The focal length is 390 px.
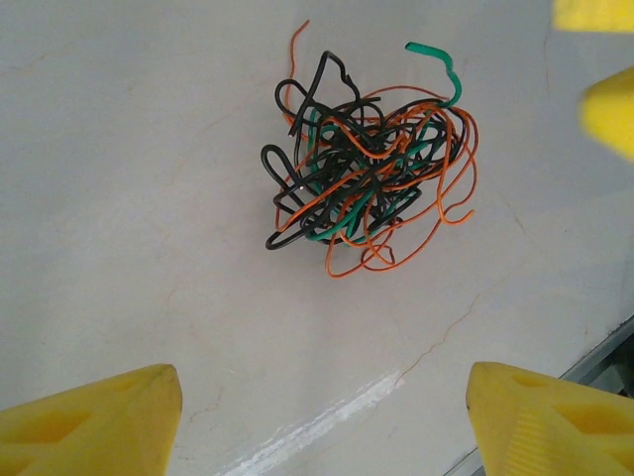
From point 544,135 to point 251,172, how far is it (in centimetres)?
27.9

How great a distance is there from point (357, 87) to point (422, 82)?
0.066 meters

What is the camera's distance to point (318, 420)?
0.216 m

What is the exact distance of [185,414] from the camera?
7.49 inches

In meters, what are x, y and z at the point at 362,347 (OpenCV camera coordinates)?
(0.027, 0.067, 0.236)

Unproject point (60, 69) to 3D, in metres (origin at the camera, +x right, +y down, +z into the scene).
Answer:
(-0.134, -0.087, 0.201)

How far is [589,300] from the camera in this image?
1.079 ft

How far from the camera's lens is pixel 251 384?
0.206 metres

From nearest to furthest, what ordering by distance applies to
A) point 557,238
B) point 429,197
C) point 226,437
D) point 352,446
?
1. point 226,437
2. point 352,446
3. point 429,197
4. point 557,238

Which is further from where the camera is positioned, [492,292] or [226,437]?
[492,292]

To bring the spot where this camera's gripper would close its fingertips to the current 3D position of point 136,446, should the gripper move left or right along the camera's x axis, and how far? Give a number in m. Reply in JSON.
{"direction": "left", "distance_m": 0.037}

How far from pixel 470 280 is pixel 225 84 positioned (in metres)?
0.212

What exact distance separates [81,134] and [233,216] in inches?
3.43

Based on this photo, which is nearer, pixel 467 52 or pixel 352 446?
pixel 352 446

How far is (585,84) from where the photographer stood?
0.398 metres

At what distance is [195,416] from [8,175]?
5.76 inches

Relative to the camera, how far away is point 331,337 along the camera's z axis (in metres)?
0.229

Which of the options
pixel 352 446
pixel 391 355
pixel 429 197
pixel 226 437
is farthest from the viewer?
pixel 429 197

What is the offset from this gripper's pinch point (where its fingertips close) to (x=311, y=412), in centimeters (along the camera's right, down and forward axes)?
(-0.5, 6.2, 12.2)

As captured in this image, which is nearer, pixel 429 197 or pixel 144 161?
pixel 144 161

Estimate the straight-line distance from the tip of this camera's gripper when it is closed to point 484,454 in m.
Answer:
0.039

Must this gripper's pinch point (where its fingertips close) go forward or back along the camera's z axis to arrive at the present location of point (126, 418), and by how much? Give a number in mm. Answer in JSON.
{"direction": "back", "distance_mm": 22}

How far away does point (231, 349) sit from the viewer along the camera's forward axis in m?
0.205

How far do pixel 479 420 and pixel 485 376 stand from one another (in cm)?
1.2

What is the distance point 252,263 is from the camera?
220 mm

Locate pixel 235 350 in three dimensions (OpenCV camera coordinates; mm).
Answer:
(-44, 60, 206)

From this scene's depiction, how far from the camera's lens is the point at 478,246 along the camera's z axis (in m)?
0.291
